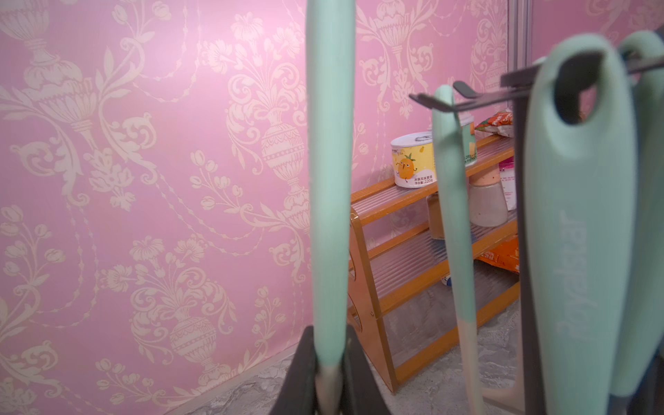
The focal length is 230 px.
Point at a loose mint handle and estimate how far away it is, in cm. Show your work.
Position in the image: (329, 180)
Opposite edges: (310, 207), (349, 207)
Size in the image = 349 - 310 = 39 px
True size: about 1.0 cm
Depth = focal length * true size / size in the image = 230 * 1.0 / 39 = 5.9 cm
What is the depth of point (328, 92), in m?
0.050
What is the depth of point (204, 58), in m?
0.374
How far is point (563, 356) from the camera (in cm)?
7.0
